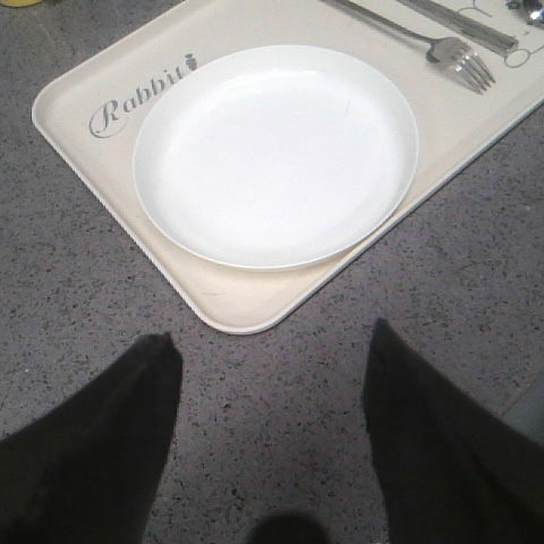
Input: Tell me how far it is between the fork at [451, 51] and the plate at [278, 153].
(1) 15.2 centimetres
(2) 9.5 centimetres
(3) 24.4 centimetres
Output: (1) 15.2 centimetres
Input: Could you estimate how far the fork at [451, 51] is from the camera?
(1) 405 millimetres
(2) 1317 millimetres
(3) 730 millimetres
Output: (1) 405 millimetres
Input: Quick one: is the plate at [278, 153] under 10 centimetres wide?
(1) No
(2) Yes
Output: (1) No
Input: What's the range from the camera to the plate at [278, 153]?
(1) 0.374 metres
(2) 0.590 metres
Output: (1) 0.374 metres
